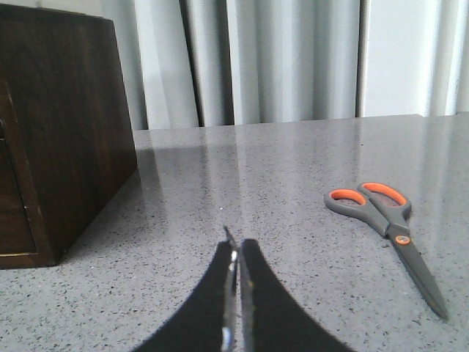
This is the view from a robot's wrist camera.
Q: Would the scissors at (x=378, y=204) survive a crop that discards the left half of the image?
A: yes
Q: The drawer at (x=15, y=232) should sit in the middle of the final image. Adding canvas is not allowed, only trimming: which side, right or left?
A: right
